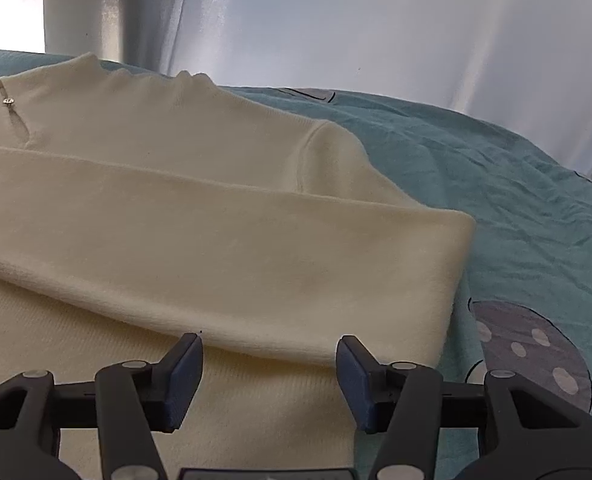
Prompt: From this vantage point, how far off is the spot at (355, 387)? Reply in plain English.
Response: In camera coordinates, the spot at (355, 387) has a depth of 4.3 in.

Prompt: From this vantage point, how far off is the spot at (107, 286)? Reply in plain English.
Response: In camera coordinates, the spot at (107, 286) has a depth of 8.2 in.

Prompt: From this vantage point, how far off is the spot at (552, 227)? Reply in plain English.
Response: In camera coordinates, the spot at (552, 227) has a depth of 13.1 in.

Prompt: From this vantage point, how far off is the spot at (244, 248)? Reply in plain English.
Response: In camera coordinates, the spot at (244, 248) has a depth of 9.6 in.

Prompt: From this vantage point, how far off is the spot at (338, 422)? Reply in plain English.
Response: In camera coordinates, the spot at (338, 422) has a depth of 6.9 in.

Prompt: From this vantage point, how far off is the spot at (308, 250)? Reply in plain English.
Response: In camera coordinates, the spot at (308, 250) has a depth of 9.7 in.

